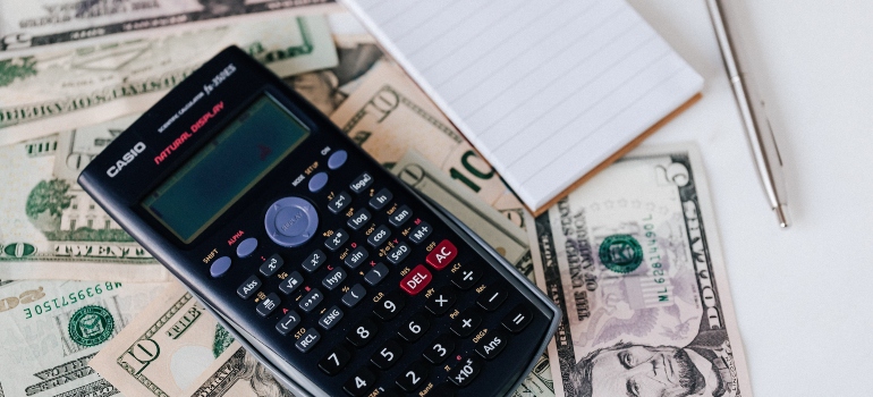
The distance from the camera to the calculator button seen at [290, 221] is 17.3 inches.
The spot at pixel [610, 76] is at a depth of 18.8 inches.
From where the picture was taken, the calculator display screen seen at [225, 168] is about 17.7 inches away.
